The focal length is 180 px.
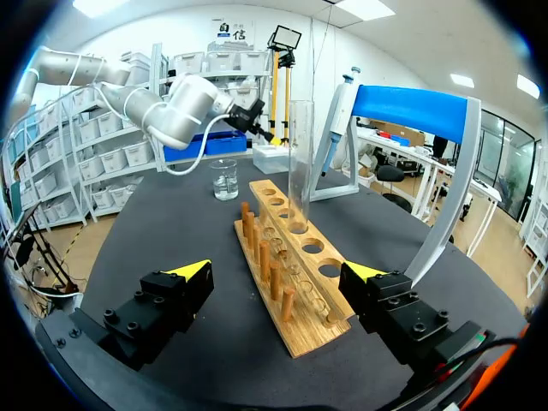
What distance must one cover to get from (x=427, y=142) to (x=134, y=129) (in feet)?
18.325

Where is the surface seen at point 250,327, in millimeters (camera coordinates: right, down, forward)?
(-30, 140, 161)

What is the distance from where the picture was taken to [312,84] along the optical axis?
2206 mm

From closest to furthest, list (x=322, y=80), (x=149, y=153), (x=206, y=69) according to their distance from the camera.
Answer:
(x=206, y=69)
(x=149, y=153)
(x=322, y=80)

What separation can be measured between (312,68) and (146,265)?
2.856m

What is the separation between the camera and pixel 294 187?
0.538 feet

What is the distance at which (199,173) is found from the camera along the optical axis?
0.577m

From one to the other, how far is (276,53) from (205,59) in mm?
707

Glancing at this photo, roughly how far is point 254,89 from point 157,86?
96.8 cm

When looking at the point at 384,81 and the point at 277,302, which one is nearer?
the point at 277,302

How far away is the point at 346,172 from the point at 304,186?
7.529 ft

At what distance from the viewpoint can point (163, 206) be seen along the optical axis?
377mm

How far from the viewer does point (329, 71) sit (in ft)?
7.250

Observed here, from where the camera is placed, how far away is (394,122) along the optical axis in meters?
0.216

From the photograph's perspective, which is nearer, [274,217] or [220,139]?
[274,217]

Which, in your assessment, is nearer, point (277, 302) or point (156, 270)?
point (277, 302)

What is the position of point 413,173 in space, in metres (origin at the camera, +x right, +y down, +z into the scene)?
(2.814, -0.548, 2.929)

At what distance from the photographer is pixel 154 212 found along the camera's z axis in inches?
13.84

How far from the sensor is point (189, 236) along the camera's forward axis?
11.56 inches

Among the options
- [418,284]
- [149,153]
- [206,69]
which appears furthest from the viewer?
[149,153]

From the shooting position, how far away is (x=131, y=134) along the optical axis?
1.571 meters

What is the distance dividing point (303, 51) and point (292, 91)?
689mm

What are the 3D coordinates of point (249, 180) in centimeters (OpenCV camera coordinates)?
(-8.2, -5.7, 51.8)
